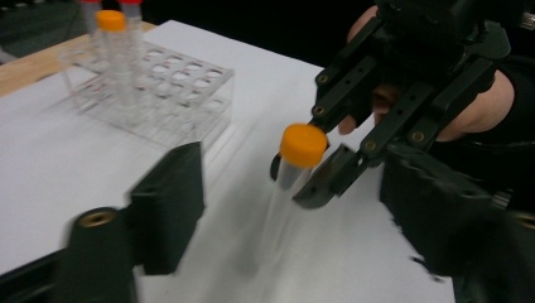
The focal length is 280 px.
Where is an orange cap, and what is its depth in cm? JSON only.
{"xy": [303, 144], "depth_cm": 12.6}
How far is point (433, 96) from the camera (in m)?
0.14
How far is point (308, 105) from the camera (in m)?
0.40
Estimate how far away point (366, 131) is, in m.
0.37
